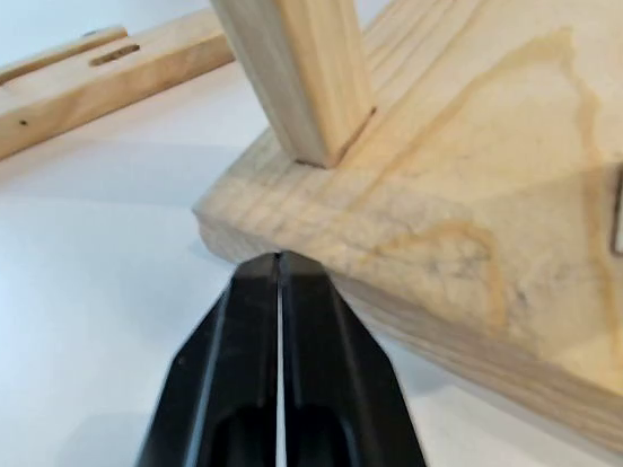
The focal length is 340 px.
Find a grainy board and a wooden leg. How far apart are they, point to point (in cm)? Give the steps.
Grainy board: at (462, 222), depth ≈ 9.2 cm
Wooden leg: at (289, 19), depth ≈ 8.0 cm
Offset across the image ≈ 6.6 cm
Depth offset = 9.2 - 8.0 = 1.2 cm
Distance = √(offset across the image² + depth offset²) = √(6.6² + 1.2²) = 6.7 cm
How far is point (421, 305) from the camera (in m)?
0.083
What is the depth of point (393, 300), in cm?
8.8
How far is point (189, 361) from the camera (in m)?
0.065
